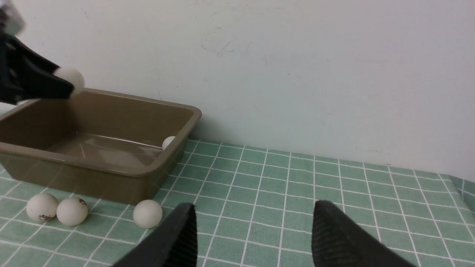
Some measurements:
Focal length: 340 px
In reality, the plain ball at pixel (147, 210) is 4 cm wide.
